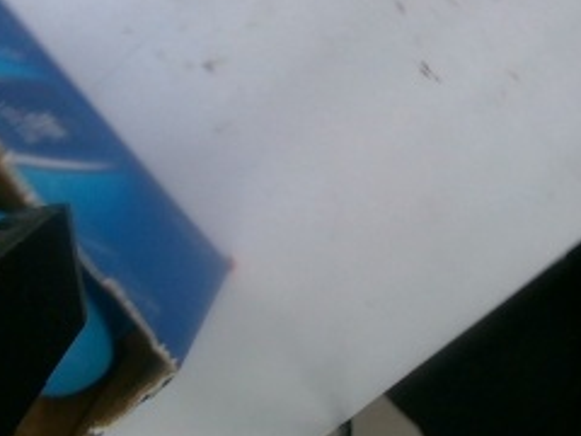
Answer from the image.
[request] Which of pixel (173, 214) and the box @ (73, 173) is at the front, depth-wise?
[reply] Should be the box @ (73, 173).
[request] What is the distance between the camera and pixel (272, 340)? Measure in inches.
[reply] 15.0in, roughly.
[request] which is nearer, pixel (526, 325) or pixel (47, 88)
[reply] Pretty sure it's pixel (47, 88).
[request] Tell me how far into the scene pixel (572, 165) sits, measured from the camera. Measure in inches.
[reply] 14.3in or so.
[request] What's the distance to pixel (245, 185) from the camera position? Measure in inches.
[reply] The camera is 14.2in from pixel (245, 185).
